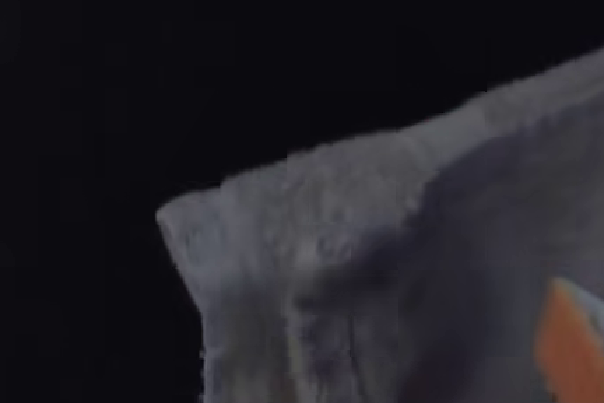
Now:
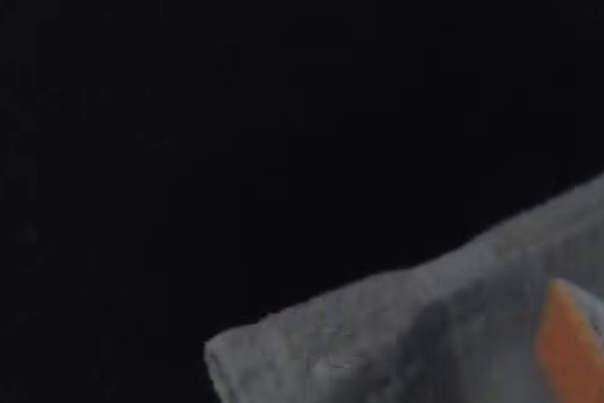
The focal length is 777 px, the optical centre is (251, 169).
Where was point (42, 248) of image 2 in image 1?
[32, 124]
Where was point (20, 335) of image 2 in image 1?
[8, 218]
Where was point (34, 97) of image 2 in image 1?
out of view
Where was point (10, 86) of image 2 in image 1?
out of view
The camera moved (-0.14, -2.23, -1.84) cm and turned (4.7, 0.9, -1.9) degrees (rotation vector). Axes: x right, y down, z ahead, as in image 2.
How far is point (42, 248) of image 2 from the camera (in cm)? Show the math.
Match in image 1: (32, 124)
Lens distortion: too large to triangulate
Estimated depth ≈ 23.4 cm
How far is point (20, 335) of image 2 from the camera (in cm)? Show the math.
Match in image 1: (8, 218)
Lens distortion: too large to triangulate
Estimated depth ≈ 22.2 cm
